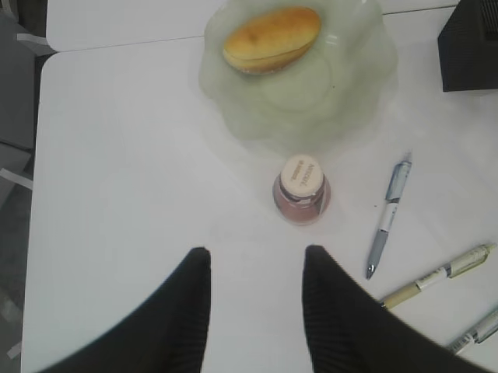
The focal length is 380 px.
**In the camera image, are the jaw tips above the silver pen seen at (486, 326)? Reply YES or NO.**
YES.

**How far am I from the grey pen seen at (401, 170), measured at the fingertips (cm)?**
Straight-line range from the fingertips to the grey pen seen at (401, 170): 35.3cm.

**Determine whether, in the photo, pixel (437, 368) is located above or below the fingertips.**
Pixel (437, 368) appears below the fingertips in the photo.

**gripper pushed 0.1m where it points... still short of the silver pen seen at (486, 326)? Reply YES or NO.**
YES.

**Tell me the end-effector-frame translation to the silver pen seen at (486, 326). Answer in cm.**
The hand-frame displacement from the fingertips to the silver pen seen at (486, 326) is 23.5cm right, 21.0cm down and 20.7cm forward.

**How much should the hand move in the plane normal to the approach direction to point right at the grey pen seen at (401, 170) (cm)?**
Aligning the claw with the grey pen seen at (401, 170) in the gripper frame takes 16.6cm right and 7.8cm down.

